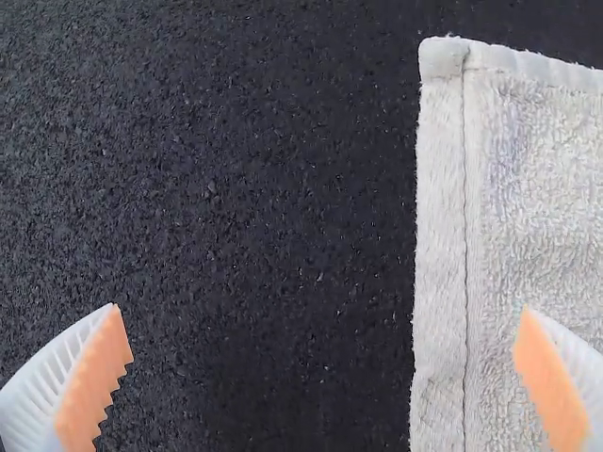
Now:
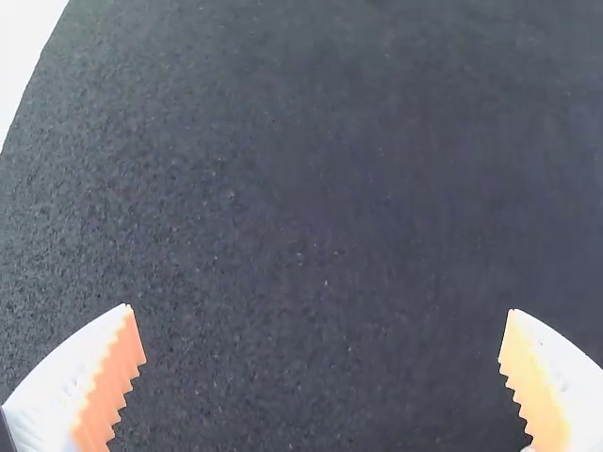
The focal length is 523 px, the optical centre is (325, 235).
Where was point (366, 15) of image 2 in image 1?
out of view
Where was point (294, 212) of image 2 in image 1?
[349, 229]
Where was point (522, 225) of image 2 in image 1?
out of view
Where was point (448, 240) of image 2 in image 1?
out of view
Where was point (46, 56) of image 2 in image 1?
out of view
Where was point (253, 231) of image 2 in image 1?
[259, 280]
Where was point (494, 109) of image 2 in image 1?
out of view
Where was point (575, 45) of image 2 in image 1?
out of view
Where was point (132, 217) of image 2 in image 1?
[31, 245]
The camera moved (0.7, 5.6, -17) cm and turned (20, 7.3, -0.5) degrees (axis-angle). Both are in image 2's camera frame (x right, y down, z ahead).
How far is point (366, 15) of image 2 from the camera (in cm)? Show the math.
Same point in image 1: out of view, so can't triangulate
Depth by eye ≈ 39.9 cm
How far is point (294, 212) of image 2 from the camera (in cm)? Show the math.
Same point in image 1: (349, 229)
Lens distortion: small
Corrected for the turn = (349, 229) rotated by (-20, -7.3, 0.5) degrees = (280, 419)
Disparity in y = 419 - 212 = 207 px
Pixels from centre = 419 - 235 = 184 px
Depth = (focal length * move down - pixels from centre * move ahead) / disparity = (523 * 5.6 - 184 * (-17)) / 207 = (2928.8 - (-3128)) / 207 = 6056.8 / 207 = 29.3 cm
